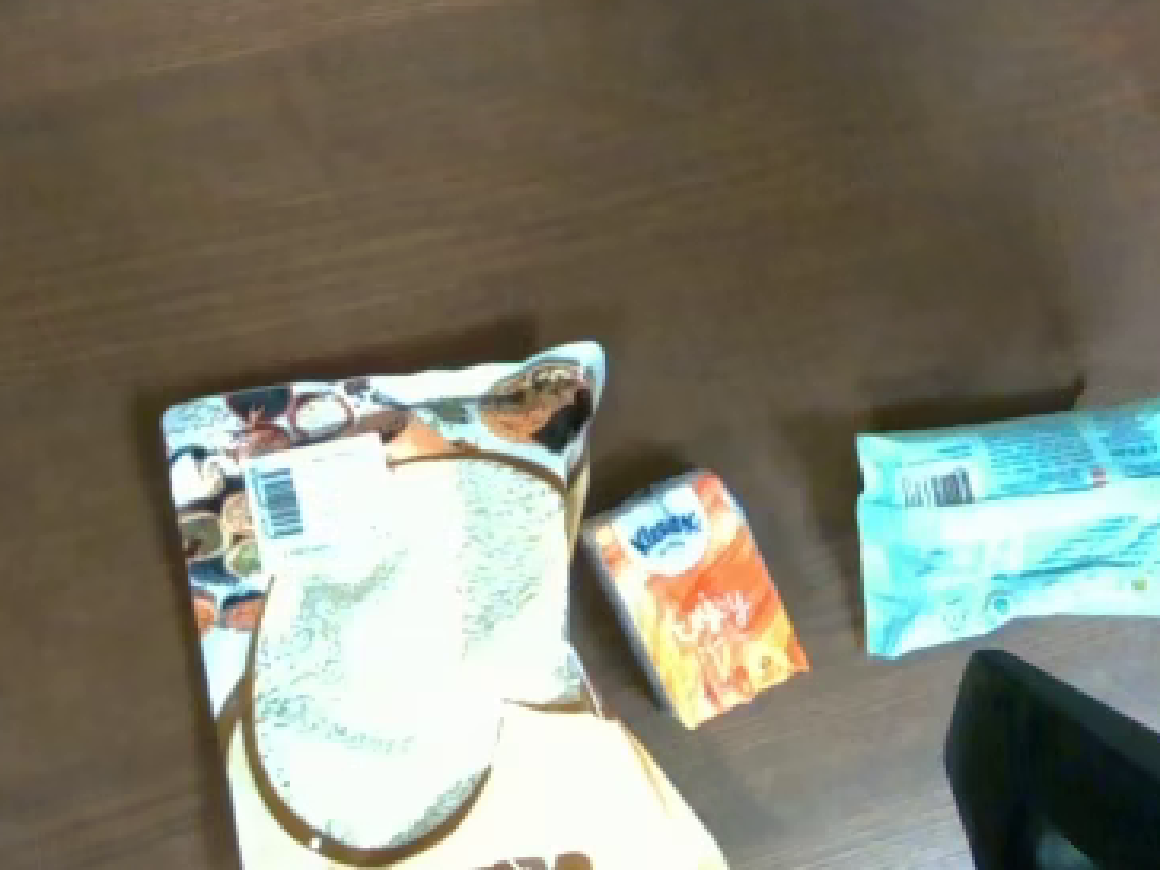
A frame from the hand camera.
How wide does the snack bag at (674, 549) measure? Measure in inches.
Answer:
Approximately 2.1in.
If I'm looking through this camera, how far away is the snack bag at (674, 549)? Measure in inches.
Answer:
Approximately 13.8in.
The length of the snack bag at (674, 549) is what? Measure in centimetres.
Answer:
Approximately 7.6cm.
